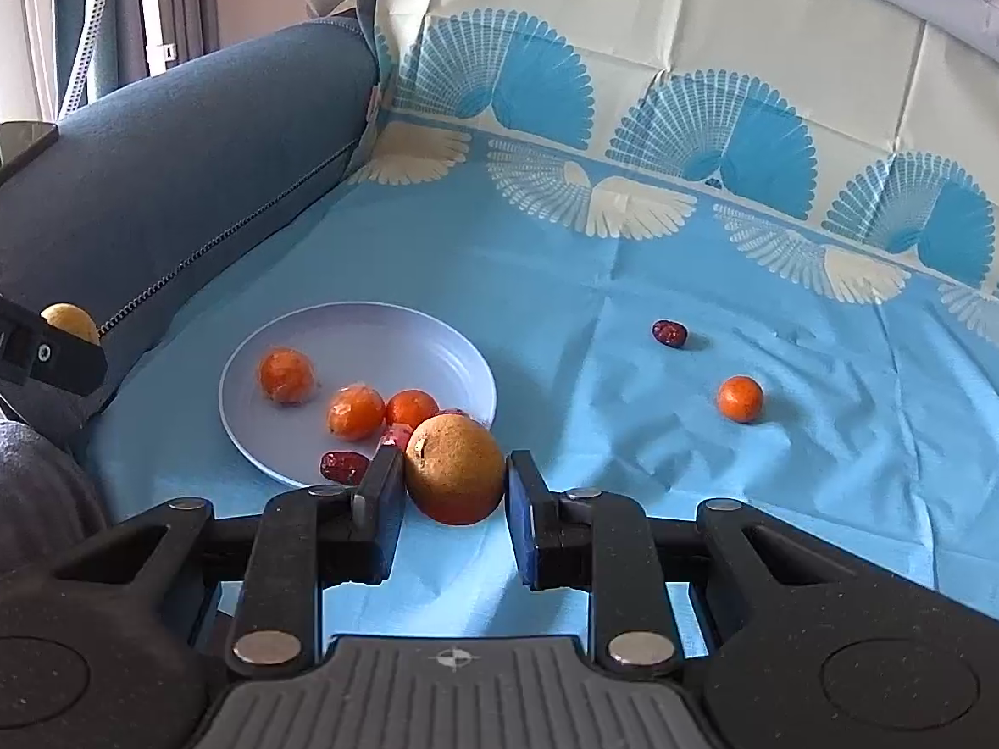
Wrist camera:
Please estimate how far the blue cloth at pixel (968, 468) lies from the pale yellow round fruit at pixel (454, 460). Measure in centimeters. 54.8 cm
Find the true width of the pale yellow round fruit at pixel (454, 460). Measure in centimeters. 2.1 cm
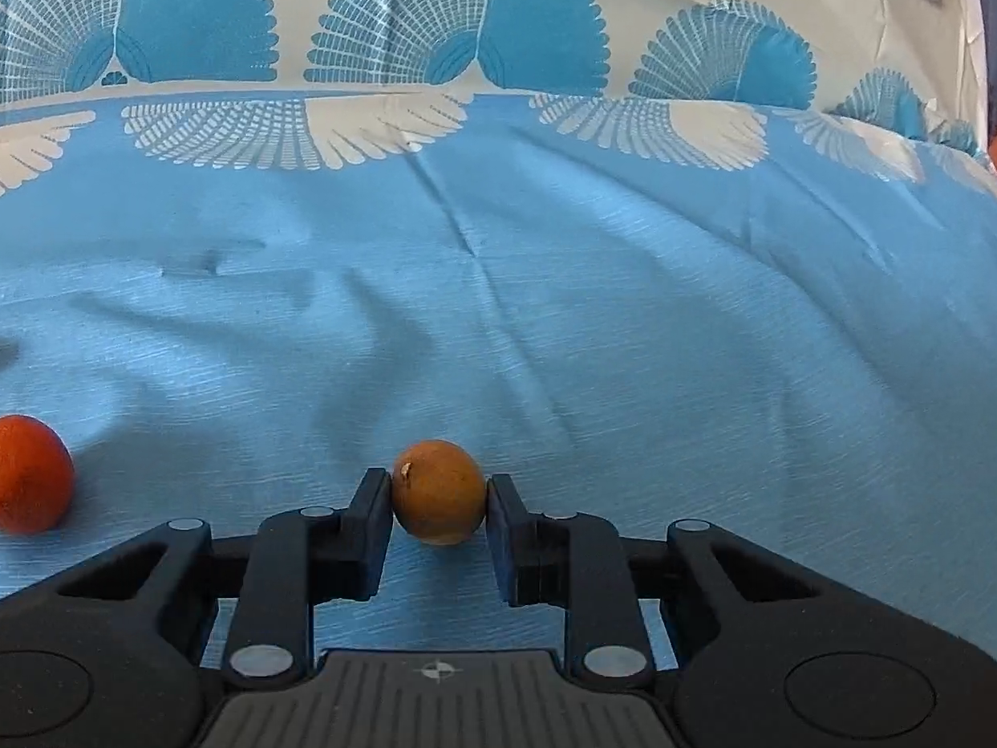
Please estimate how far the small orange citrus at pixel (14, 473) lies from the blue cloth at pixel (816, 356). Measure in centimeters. 30.9 cm
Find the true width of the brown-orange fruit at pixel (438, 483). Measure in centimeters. 2.1 cm
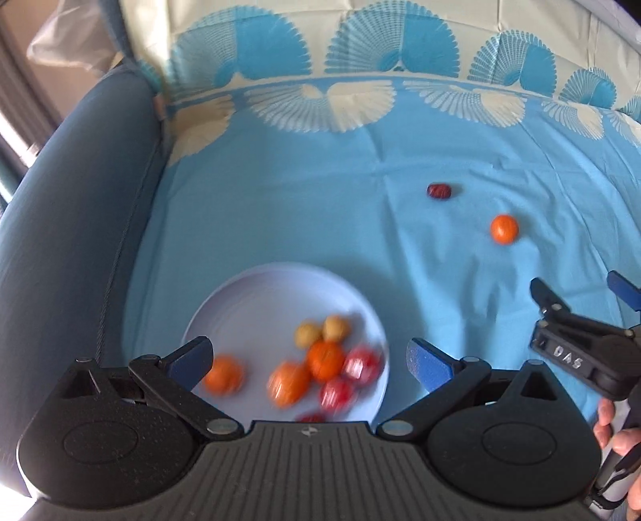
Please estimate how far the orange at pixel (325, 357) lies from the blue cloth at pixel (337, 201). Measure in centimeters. 19.8 cm
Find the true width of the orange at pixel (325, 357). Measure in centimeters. 3.3 cm
